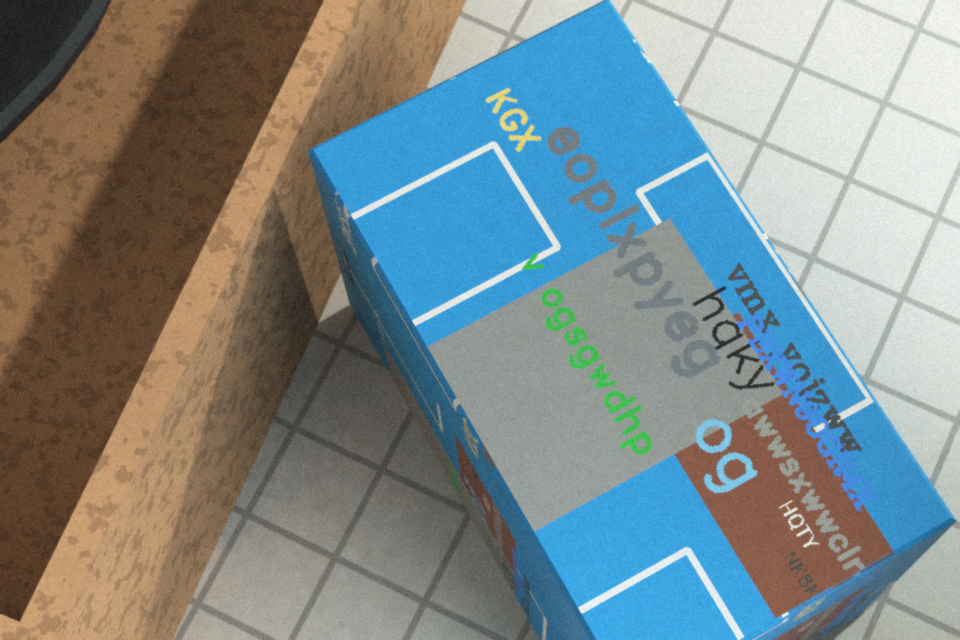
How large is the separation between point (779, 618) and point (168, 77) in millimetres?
203

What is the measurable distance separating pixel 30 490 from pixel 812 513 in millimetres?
174

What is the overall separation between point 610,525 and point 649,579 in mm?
11

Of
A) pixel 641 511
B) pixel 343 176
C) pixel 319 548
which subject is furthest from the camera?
pixel 319 548

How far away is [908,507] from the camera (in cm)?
29.1

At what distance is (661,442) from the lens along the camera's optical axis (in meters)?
0.30

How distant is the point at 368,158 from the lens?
315 millimetres

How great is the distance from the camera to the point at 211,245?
1.038 ft

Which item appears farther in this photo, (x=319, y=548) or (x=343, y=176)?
(x=319, y=548)

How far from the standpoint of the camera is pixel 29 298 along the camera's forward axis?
39.1 cm

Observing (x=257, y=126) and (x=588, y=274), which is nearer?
(x=588, y=274)

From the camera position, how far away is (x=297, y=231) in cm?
34.8

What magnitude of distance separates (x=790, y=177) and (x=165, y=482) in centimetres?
16.3

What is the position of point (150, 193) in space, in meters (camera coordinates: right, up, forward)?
(-0.075, 0.029, 0.399)

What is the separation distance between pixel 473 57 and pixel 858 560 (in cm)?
17.3

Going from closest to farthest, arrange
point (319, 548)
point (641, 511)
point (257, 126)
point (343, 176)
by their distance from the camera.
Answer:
point (641, 511), point (343, 176), point (319, 548), point (257, 126)

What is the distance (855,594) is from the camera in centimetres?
31.5

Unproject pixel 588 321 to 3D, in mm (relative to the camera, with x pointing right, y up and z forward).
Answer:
(19, 0, 303)

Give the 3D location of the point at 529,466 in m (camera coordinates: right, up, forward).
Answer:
(0.008, -0.025, 0.295)

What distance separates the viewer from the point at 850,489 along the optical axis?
29.2cm

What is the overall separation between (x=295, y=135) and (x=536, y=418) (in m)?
0.07

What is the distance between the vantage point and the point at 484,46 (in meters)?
0.41

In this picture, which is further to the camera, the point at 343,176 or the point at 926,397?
the point at 926,397
